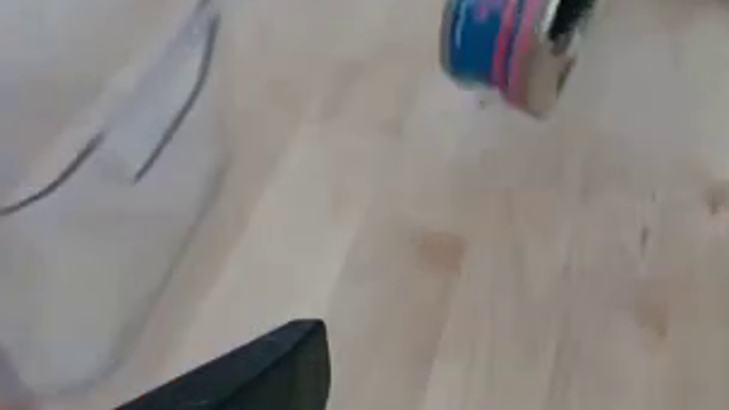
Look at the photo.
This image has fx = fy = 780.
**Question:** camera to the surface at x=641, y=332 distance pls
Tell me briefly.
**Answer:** In camera coordinates, the surface at x=641, y=332 has a depth of 12.3 inches.

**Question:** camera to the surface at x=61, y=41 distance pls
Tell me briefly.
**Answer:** In camera coordinates, the surface at x=61, y=41 has a depth of 16.7 inches.

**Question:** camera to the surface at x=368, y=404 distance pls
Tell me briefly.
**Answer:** In camera coordinates, the surface at x=368, y=404 has a depth of 11.5 inches.

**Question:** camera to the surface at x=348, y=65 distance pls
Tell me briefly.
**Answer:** In camera coordinates, the surface at x=348, y=65 has a depth of 16.6 inches.

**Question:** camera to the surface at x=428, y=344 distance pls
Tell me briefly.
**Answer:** In camera coordinates, the surface at x=428, y=344 has a depth of 12.2 inches.

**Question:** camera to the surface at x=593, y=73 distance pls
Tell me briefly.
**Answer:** In camera coordinates, the surface at x=593, y=73 has a depth of 16.8 inches.

